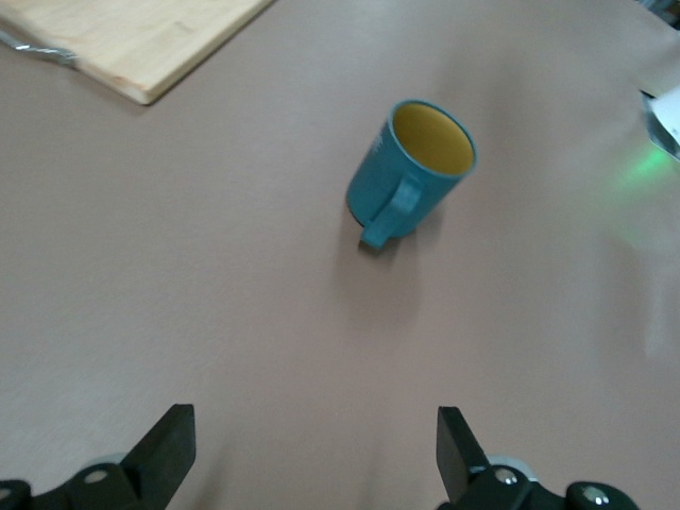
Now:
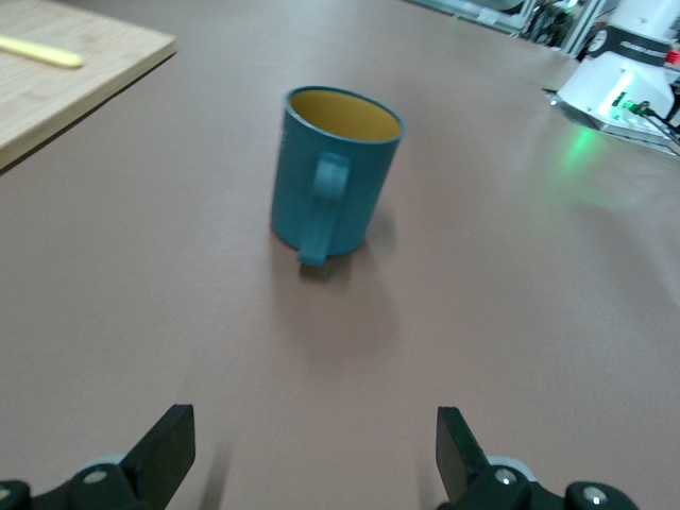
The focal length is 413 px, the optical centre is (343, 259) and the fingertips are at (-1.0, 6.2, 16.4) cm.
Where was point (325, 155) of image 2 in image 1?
[407, 175]
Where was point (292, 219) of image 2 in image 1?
[366, 204]
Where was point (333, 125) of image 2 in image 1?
[420, 149]
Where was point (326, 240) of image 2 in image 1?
[388, 233]
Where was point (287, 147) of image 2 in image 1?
[379, 152]
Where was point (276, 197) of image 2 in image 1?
[358, 181]
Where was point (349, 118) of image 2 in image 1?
[434, 143]
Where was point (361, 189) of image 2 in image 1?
[426, 202]
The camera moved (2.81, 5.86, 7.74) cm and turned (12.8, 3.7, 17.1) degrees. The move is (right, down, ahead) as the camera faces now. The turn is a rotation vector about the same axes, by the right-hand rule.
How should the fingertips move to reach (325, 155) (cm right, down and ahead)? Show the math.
In image 1: (407, 175)
Lens distortion: small
Without the rotation = (407, 175) rotated by (-12.8, -3.7, -17.1) degrees = (366, 257)
Disparity in y = 257 - 155 = 102 px
Pixels from centre = 257 - 259 = -2 px
Depth = (focal length · move down - pixels from centre · move ahead) / disparity = (413 · 5.86 - (-2) · 7.74) / 102 = (2420.18 - (-15.48)) / 102 = 2435.66 / 102 = 23.9 cm
Right of the camera = (x - centre x) · depth / focal length = (325 - 343) · 23.9 / 413 = -1.0 cm
Down from the camera = (y - centre y) · depth / focal length = (155 - 259) · 23.9 / 413 = -6.0 cm
Offset = (right, down, depth) - fingertips = (-1.0, -6.0, 23.9) - (-1.0, 6.2, 16.4) = (0.0, -12.2, 7.5) cm
Would closing now pinch that exact spot? no
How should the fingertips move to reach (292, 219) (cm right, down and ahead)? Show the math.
In image 1: (366, 204)
Lens distortion: small
Without the rotation = (366, 204) rotated by (-12.8, -3.7, -17.1) degrees = (336, 295)
Disparity in y = 295 - 219 = 76 px
Pixels from centre = 295 - 259 = 36 px
Depth = (focal length · move down - pixels from centre · move ahead) / disparity = (413 · 5.86 - 36 · 7.74) / 76 = (2420.18 - 278.64) / 76 = 2141.54 / 76 = 28.2 cm
Right of the camera = (x - centre x) · depth / focal length = (292 - 343) · 28.2 / 413 = -3.5 cm
Down from the camera = (y - centre y) · depth / focal length = (219 - 259) · 28.2 / 413 = -2.7 cm
Offset = (right, down, depth) - fingertips = (-3.5, -2.7, 28.2) - (-1.0, 6.2, 16.4) = (-2.5, -8.9, 11.8) cm
Would closing now pinch that exact spot? no
